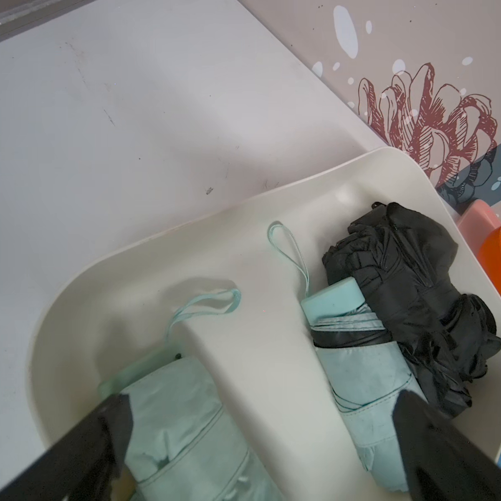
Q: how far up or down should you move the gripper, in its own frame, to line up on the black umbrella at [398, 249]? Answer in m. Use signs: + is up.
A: -0.036
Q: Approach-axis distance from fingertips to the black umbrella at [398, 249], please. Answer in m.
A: 0.173
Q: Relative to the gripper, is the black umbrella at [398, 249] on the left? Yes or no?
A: No
